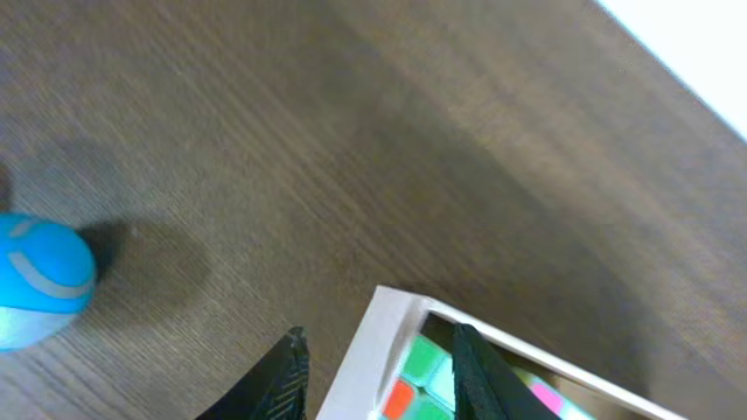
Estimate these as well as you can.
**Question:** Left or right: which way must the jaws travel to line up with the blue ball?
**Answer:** left

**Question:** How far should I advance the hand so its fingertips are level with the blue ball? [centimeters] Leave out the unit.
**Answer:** 6.3

